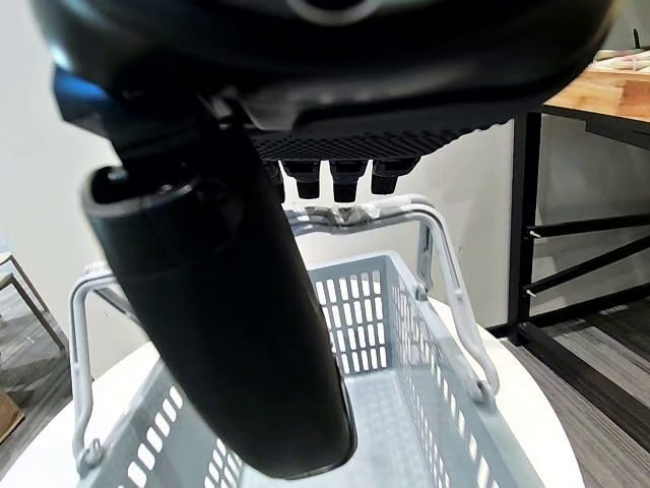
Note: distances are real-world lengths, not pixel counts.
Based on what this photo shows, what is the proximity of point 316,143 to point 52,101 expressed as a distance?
2.605 feet

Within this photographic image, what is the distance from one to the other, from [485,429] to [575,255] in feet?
3.089

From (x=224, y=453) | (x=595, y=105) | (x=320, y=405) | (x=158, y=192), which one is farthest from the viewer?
(x=595, y=105)

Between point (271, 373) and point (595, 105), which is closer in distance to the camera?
point (271, 373)

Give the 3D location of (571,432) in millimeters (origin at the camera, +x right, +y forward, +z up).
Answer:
(574, 708, -414)

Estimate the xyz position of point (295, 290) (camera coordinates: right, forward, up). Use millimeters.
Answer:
(-6, 63, -7)

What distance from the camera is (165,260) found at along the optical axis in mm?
52

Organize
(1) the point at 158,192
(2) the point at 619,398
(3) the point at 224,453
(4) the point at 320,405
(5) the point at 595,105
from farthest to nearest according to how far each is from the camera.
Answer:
(2) the point at 619,398, (5) the point at 595,105, (3) the point at 224,453, (4) the point at 320,405, (1) the point at 158,192

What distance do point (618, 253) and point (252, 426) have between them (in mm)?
1159

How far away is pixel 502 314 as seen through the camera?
949 mm

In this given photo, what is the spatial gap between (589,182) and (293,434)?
109.8 cm

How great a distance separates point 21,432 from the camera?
4.055 feet

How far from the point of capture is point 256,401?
0.211 ft

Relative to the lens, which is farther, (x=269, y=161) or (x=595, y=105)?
(x=595, y=105)

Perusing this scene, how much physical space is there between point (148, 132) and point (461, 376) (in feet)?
0.744

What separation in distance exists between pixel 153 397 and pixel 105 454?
0.055 metres

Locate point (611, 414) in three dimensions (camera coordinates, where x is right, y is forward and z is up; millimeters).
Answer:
(682, 719, -380)

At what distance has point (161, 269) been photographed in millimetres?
53

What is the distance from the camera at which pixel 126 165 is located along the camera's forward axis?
5.2cm

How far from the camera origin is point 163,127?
0.051 metres

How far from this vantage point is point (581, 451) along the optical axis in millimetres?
670

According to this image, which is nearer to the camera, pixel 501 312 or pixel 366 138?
pixel 366 138

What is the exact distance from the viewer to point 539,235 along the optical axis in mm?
832
